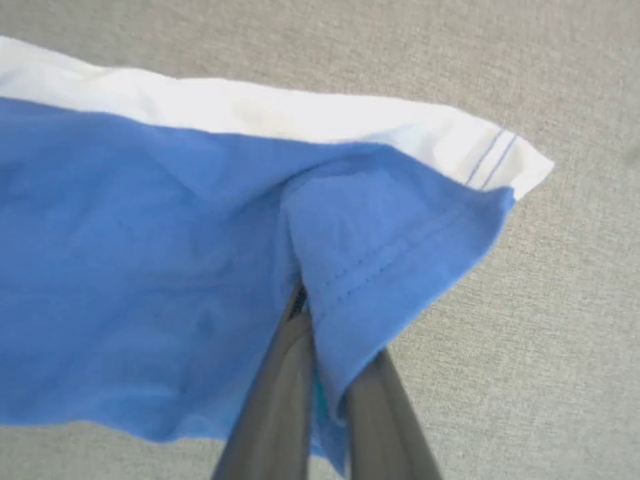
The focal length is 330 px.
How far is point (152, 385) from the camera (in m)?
0.137
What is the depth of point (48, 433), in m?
0.139
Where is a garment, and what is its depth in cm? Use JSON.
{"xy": [88, 267], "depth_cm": 13.4}
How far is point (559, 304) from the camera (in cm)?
16.4
